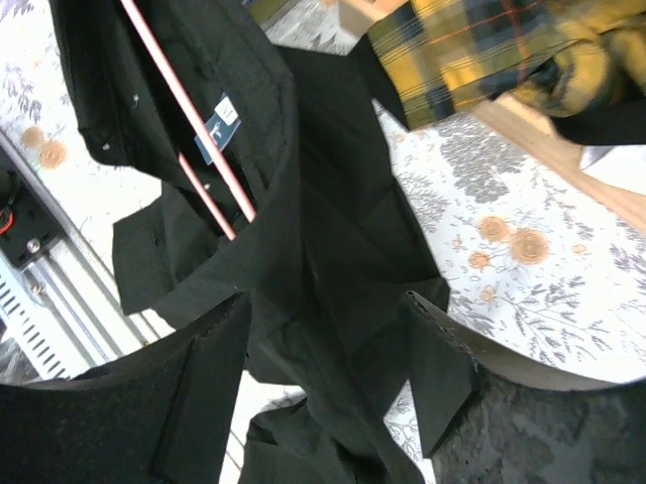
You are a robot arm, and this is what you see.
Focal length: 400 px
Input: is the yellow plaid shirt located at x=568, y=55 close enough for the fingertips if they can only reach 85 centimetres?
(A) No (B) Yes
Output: (B)
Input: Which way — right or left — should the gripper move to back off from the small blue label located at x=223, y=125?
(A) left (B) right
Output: (B)
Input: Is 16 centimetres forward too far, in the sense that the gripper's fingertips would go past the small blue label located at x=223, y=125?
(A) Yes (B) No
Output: (A)
